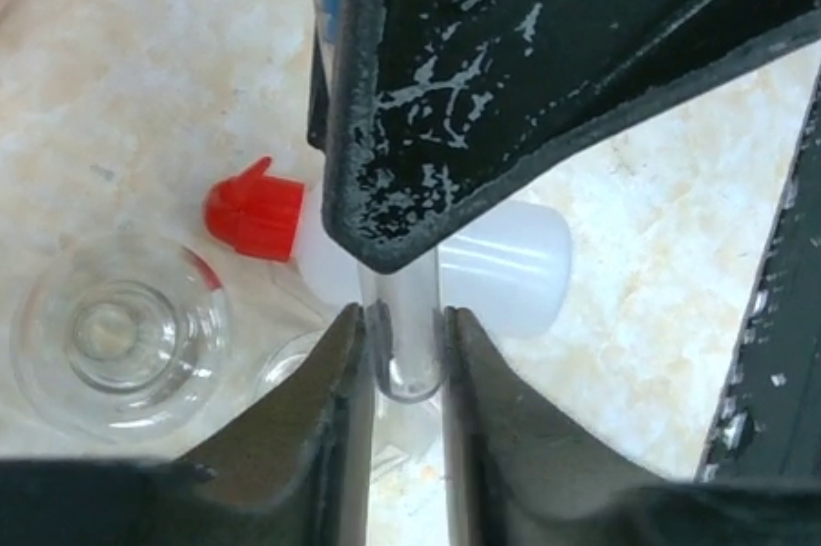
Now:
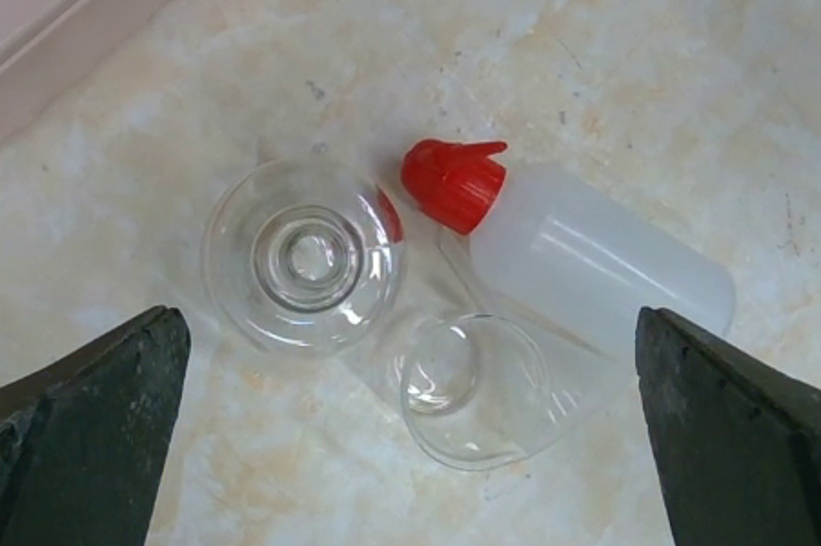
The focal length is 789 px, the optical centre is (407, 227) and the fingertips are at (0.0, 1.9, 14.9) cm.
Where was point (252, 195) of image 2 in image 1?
[50, 295]
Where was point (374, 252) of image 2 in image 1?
[192, 309]
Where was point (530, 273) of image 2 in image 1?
[354, 273]
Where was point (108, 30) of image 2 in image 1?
out of view
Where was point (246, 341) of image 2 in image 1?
[96, 441]
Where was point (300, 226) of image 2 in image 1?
[107, 308]
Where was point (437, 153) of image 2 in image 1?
[223, 191]
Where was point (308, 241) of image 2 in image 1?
[121, 319]
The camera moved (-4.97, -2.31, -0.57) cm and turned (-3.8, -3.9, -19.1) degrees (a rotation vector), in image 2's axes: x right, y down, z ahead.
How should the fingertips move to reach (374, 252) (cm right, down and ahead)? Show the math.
Match in image 1: (192, 309)
Lens distortion: small
Corrected for the turn = (192, 309) rotated by (3.8, 3.9, 19.1) degrees = (242, 192)
Disparity in x = 242 − 374 = -132 px
Pixels from centre = 242 − 407 = -165 px
Depth = (focal length × move right − pixels from centre × move ahead) ÷ disparity = (789 × (-4.97) − (-165) × (-0.57)) ÷ (-132) = (-3921.33 − 94.05) ÷ (-132) = -4015.38 ÷ (-132) = 30.4 cm
Right of the camera = (x − centre x) × depth ÷ focal length = (374 − 407) × 30.4 ÷ 789 = -1.3 cm
Down from the camera = (y − centre y) × depth ÷ focal length = (252 − 227) × 30.4 ÷ 789 = 1.0 cm
Offset = (right, down, depth) − fingertips = (-1.3, 1.0, 30.4) − (0.0, 1.9, 14.9) = (-1.3, -0.9, 15.5) cm
Would the fingertips close on that exact spot? no
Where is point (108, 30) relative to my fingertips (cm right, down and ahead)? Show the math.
Match in image 1: out of view, so can't triangulate
Estimated depth ≈ 28.7 cm
Right of the camera = (x − centre x) × depth ÷ focal length = (108 − 407) × 28.7 ÷ 789 = -10.9 cm
Down from the camera = (y − centre y) × depth ÷ focal length = (30 − 227) × 28.7 ÷ 789 = -7.2 cm
Offset = (right, down, depth) − fingertips = (-10.9, -7.2, 28.7) − (0.0, 1.9, 14.9) = (-10.9, -9.1, 13.8) cm
Would the fingertips close on that exact spot? no
